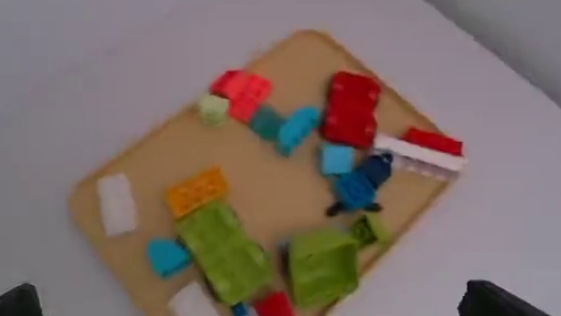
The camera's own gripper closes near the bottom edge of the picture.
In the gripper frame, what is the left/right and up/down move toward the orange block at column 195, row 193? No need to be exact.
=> 6 cm left, 16 cm down.
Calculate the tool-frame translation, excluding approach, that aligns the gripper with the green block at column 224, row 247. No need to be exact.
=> 3 cm left, 20 cm down.
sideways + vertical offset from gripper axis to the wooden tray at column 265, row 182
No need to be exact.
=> 1 cm right, 17 cm down.
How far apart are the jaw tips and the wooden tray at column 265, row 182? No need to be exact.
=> 38 cm.
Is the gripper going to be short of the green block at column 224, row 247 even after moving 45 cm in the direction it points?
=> No.
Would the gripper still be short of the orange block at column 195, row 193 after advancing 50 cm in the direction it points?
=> No.
